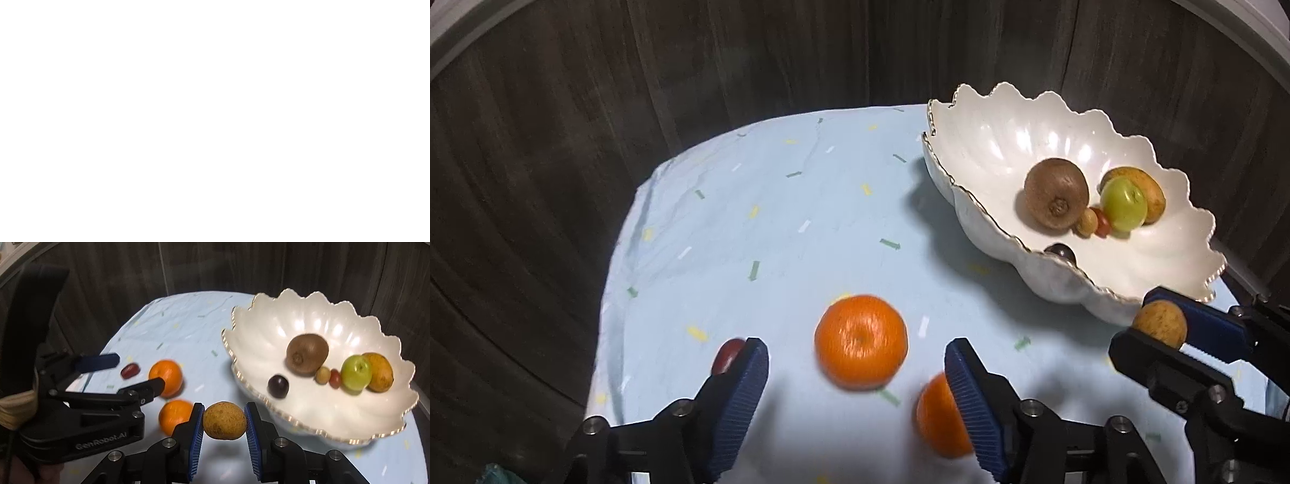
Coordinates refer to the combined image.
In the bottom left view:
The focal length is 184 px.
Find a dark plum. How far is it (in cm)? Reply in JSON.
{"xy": [278, 386], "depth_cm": 20.4}
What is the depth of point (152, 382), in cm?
15.5
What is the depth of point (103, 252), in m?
0.367
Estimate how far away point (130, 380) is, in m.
0.254
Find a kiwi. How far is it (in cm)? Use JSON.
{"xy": [308, 353], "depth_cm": 21.4}
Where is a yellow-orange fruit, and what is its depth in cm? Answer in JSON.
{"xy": [380, 377], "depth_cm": 18.2}
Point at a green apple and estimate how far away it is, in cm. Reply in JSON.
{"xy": [356, 373], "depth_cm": 18.9}
